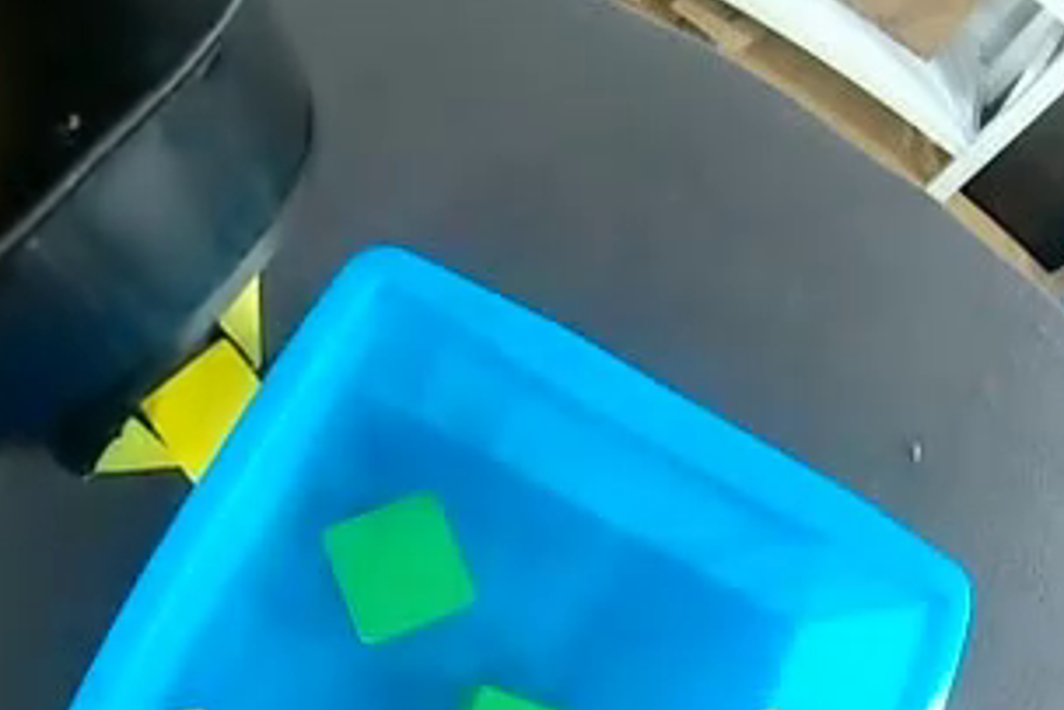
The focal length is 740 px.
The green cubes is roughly 29 millimetres across.
